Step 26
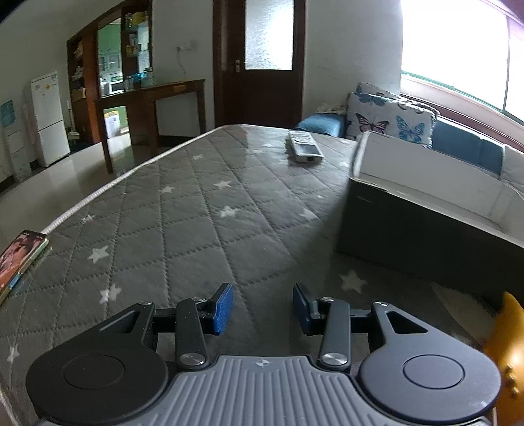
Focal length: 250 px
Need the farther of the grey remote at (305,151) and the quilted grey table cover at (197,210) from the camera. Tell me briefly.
The more distant is the grey remote.
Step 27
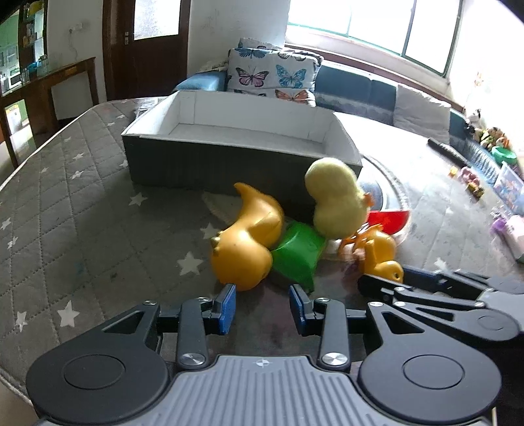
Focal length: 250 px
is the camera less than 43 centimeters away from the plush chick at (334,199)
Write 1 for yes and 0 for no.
1
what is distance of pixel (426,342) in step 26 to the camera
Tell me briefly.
About 6.0 centimeters from the camera.
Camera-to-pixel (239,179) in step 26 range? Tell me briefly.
I'd estimate 32.7 centimeters.
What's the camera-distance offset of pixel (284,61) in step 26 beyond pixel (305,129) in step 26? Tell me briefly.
Depth difference is 76.4 centimeters.
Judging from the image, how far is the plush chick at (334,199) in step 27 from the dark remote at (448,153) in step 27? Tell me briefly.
Straight line: 61.9 centimeters.
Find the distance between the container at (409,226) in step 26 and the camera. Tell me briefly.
Approximately 16.2 centimeters.
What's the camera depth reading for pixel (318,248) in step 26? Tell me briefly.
21.9 centimeters.
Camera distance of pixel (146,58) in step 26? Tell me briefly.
Approximately 217.0 centimeters.
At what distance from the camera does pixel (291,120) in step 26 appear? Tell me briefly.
Pixel (291,120) in step 26 sits about 201.3 centimeters away.
